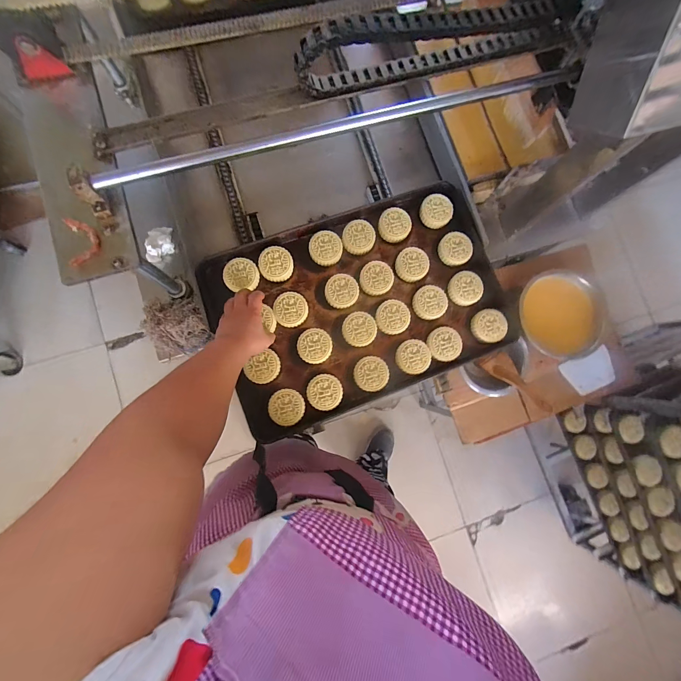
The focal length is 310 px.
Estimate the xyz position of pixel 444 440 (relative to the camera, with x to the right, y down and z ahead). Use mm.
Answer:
(451, 433, 1322)

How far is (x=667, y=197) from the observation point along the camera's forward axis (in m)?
1.729

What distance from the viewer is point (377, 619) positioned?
0.188m

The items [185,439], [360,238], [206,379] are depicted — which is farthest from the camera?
[360,238]

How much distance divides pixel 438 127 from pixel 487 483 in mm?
1312

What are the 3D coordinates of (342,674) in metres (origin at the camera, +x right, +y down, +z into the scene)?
(0.001, 0.169, 0.155)

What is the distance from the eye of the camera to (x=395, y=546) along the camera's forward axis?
0.321 m

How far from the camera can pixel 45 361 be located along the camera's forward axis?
1.201 meters

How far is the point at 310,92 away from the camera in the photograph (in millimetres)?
491

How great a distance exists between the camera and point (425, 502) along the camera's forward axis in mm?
1319

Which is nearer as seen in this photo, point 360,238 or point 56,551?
point 56,551

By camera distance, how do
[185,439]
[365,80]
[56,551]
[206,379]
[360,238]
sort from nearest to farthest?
[56,551]
[185,439]
[206,379]
[365,80]
[360,238]

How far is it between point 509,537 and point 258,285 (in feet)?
4.783

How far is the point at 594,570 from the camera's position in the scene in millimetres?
1281

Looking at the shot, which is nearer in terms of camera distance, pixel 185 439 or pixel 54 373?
pixel 185 439

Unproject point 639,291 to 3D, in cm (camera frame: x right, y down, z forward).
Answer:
(146.8, -24.2, 150.0)

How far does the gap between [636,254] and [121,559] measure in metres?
2.099

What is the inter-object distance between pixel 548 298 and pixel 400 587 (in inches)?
32.38

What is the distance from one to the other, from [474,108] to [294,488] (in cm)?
85.4

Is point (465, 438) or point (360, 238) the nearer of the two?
point (360, 238)

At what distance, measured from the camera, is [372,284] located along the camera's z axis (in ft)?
2.130

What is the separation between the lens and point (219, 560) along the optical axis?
0.225 m

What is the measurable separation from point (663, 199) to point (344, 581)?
2590 millimetres
